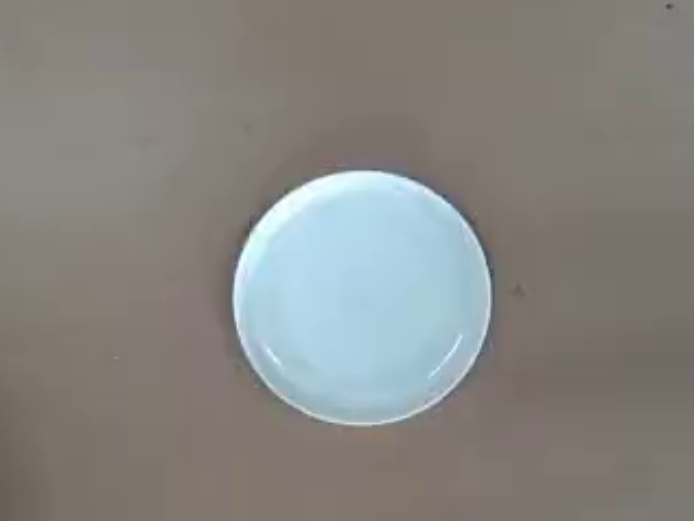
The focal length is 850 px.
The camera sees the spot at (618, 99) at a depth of 61.7 centimeters.
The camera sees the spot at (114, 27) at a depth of 61.3 centimeters.
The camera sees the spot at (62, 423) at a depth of 64.6 centimeters.
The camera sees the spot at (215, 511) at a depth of 65.3 centimeters.
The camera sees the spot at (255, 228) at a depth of 62.8 centimeters.
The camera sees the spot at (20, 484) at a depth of 65.1 centimeters.
